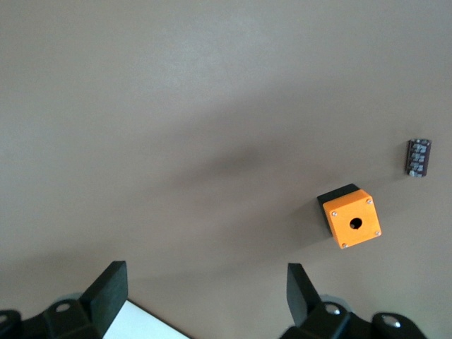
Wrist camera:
Question: What's the z-distance of the small dark ribbed block seen at (417, 158) from the camera? Measure in centimeters. A rough figure will do. Just the number.
Answer: 46

Question: how long the small dark ribbed block seen at (417, 158) in real life
Measure in centimeters. A rough figure will do. Just the number.
Answer: 6

